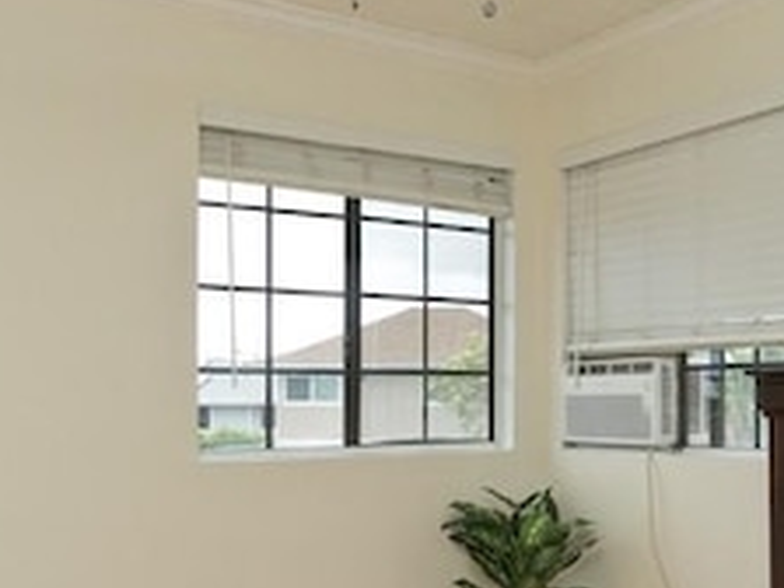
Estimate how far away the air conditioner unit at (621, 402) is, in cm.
353.5
